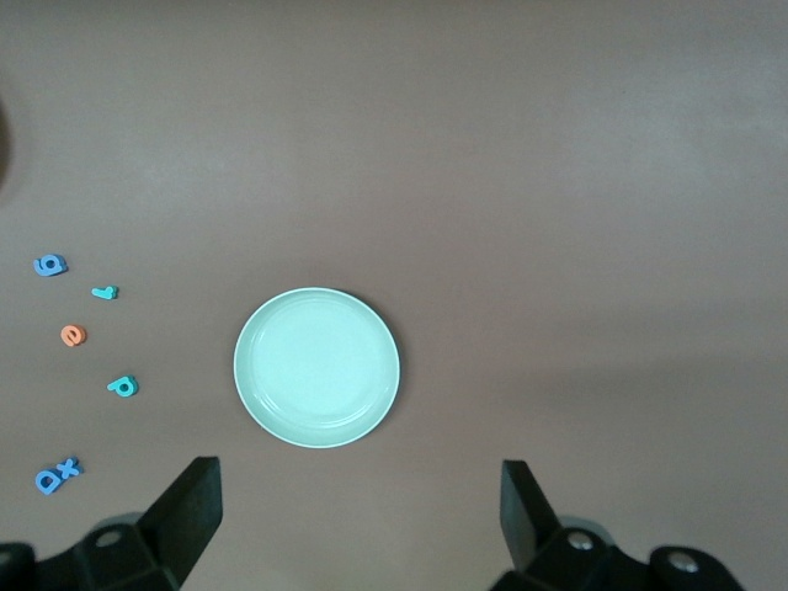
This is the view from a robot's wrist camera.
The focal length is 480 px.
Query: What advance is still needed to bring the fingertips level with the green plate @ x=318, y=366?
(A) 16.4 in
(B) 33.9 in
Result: (A)
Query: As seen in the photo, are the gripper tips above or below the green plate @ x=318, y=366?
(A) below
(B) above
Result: (A)
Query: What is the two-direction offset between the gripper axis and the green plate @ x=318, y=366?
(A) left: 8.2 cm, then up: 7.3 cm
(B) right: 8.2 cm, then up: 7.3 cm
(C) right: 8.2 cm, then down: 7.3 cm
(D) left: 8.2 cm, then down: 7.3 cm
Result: (D)
